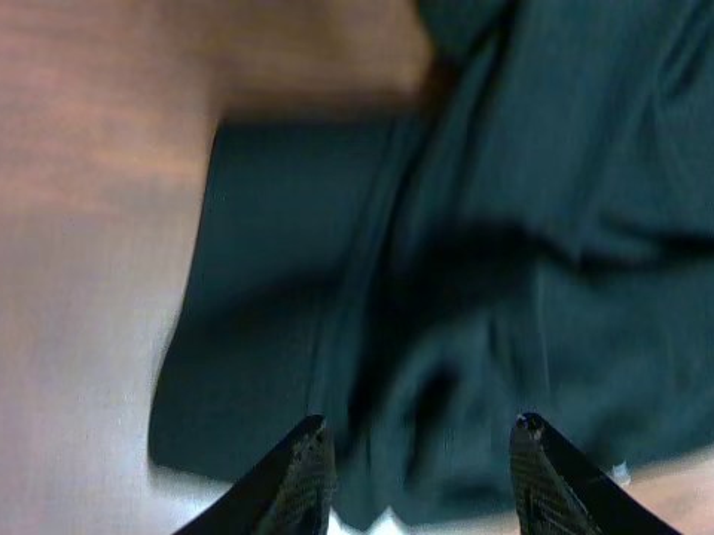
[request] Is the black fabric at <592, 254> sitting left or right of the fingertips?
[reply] The black fabric at <592, 254>? right.
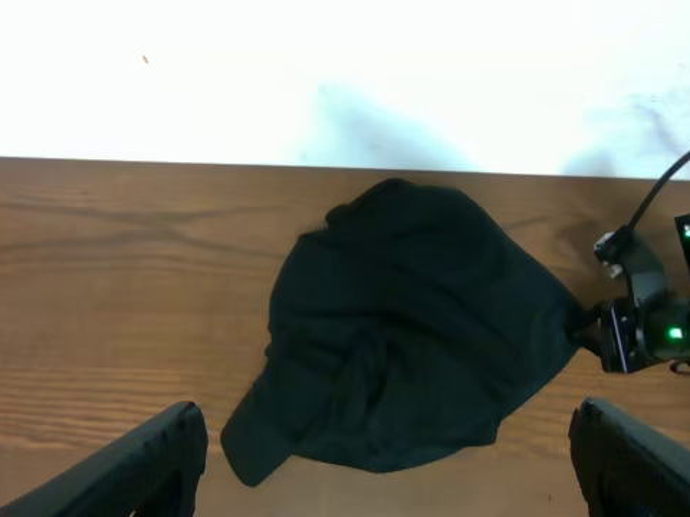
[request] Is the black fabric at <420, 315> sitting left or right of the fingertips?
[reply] The black fabric at <420, 315>? right.
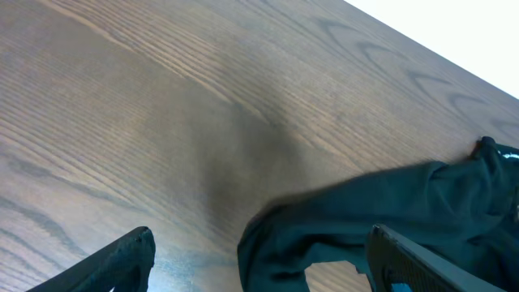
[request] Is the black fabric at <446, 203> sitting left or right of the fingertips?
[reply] The black fabric at <446, 203>? right.
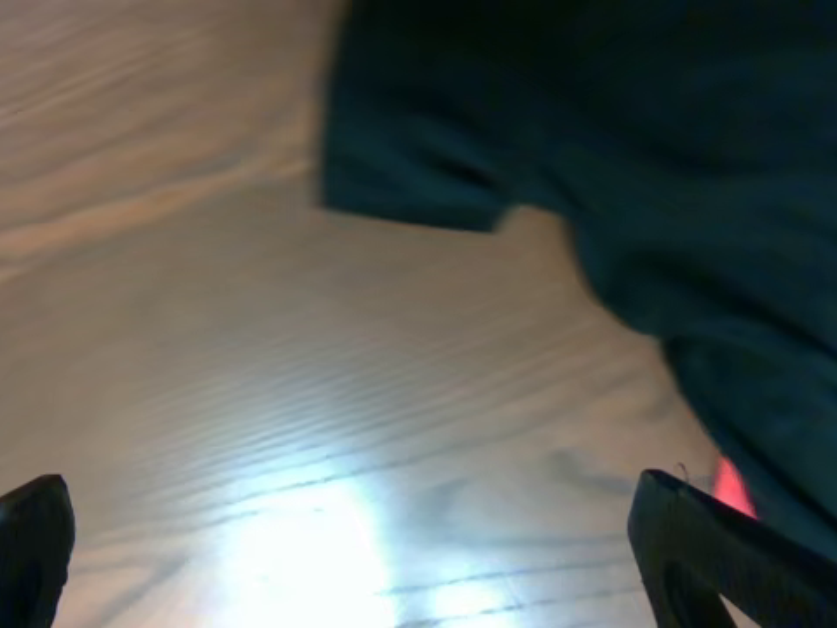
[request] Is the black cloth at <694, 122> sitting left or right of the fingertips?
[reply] The black cloth at <694, 122>? right.
